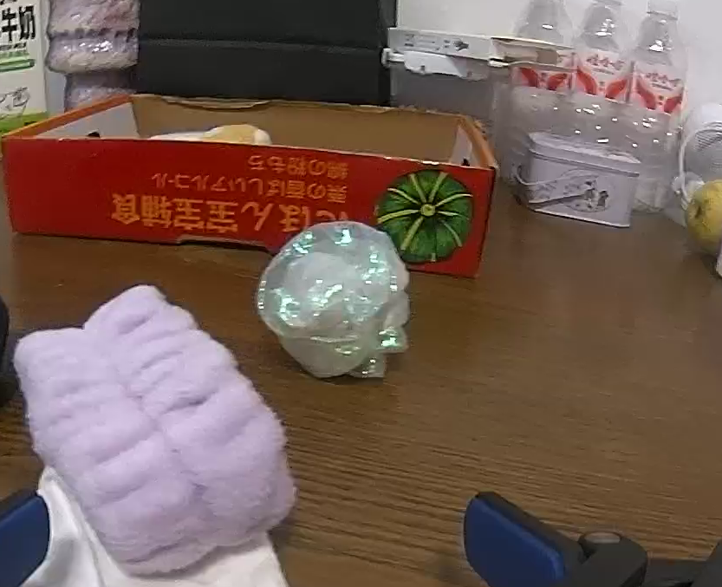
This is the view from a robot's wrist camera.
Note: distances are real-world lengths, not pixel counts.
distance from pixel (334, 120) to pixel (487, 161) is roughly 23.6cm
Pixel (472, 22) is at a depth of 65.2cm.
The depth of pixel (487, 161) is 39.0cm.
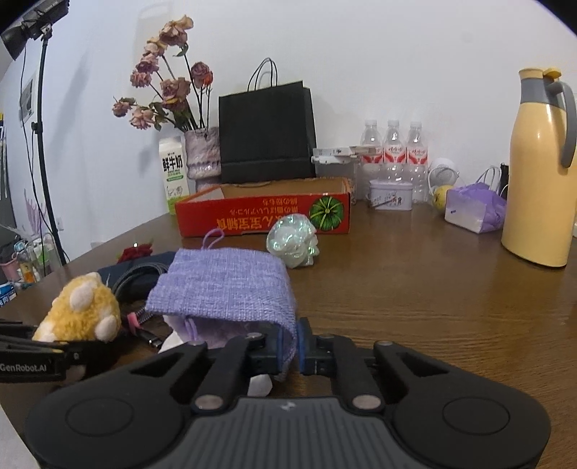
distance from pixel (384, 81) to pixel (243, 229) is roughly 56.6cm
Pixel (118, 220) is at a depth of 106.5cm.
The depth of pixel (438, 347) is 18.7cm.
